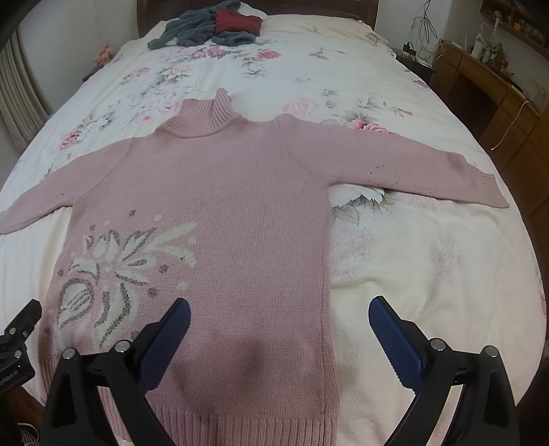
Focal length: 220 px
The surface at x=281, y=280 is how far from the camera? About 0.234 m.
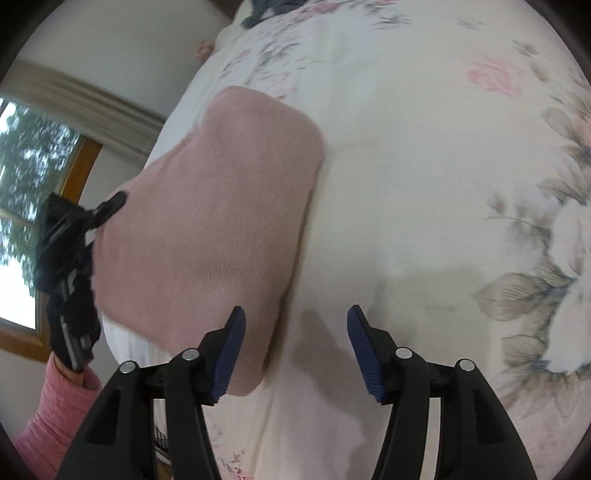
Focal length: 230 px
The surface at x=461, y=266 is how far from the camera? About 0.118 m.
